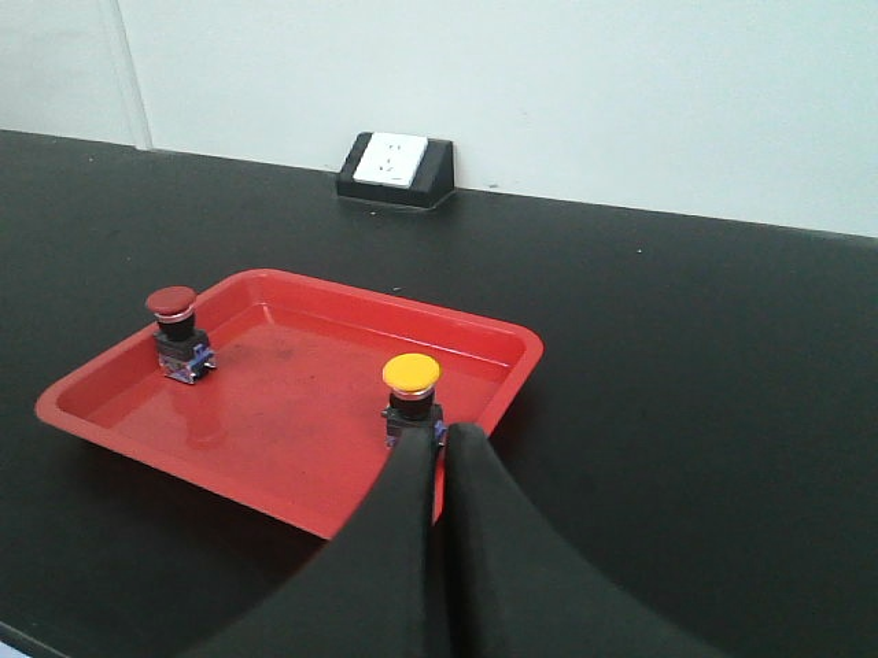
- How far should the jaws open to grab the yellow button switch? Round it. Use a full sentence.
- The real-world width of the yellow button switch is close to 4 cm.
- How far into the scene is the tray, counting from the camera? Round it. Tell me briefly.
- The camera is separated from the tray by 52 cm.
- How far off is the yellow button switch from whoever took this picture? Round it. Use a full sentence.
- By my estimate, the yellow button switch is 45 cm from the camera.
